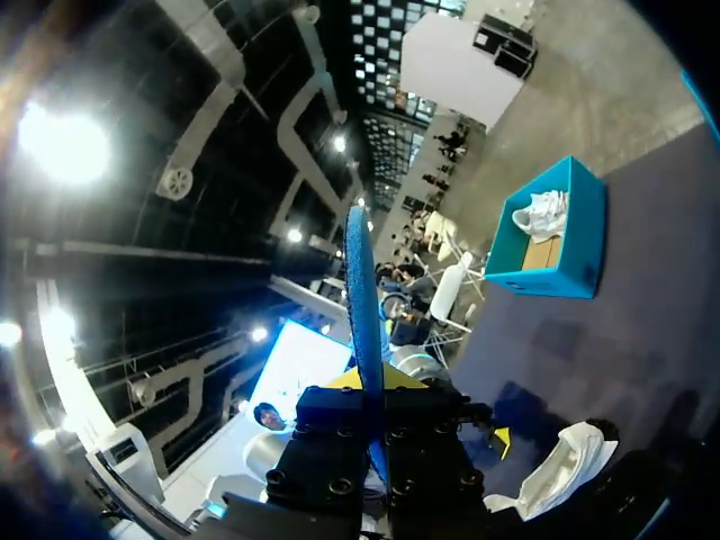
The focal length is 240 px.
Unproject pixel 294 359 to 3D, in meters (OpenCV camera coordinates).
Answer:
(-0.697, 0.707, 1.851)

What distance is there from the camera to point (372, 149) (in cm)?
713.7

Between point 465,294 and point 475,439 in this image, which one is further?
point 465,294

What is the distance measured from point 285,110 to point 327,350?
567.7 centimetres

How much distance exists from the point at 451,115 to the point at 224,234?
6842 mm

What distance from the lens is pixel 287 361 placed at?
1.835m

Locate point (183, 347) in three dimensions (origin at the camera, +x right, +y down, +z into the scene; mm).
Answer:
(-4459, 1639, 3977)

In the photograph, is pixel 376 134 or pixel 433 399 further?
pixel 376 134

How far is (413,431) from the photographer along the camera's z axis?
0.233 feet

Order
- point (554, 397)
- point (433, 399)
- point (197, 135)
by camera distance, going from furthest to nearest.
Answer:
point (197, 135) → point (554, 397) → point (433, 399)

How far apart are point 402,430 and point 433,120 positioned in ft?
25.561

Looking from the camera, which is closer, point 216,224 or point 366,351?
point 366,351

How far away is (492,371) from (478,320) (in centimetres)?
29.8

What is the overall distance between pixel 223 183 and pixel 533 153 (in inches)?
224.06

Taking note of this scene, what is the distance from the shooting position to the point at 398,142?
6730 mm

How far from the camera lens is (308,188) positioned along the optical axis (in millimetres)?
6286

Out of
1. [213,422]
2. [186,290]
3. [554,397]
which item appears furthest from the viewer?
[213,422]

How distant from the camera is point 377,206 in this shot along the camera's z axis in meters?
7.481

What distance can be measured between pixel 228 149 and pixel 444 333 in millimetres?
5491

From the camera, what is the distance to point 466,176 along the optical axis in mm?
5852

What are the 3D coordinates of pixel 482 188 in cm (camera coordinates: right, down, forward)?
(222.1, -184.4, 436.4)

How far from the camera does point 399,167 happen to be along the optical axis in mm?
7279

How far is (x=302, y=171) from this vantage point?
19.369 ft
